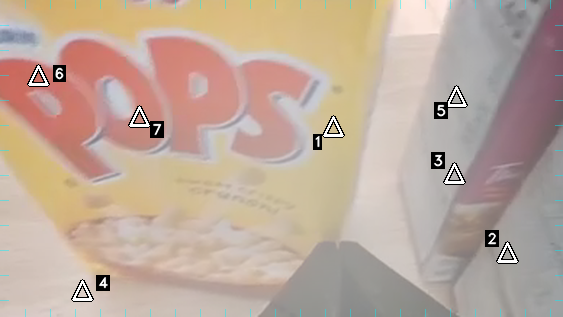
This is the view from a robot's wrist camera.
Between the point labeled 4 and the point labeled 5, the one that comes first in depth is the point labeled 5.
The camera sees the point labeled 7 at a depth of 8.5 cm.
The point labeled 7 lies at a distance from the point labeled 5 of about 6.7 cm.
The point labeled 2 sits 10.3 cm from the camera.
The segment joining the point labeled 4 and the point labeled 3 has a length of 11.5 cm.
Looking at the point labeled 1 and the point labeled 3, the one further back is the point labeled 3.
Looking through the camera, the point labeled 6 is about 8.0 cm away.
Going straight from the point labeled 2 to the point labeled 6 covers 10.0 cm.
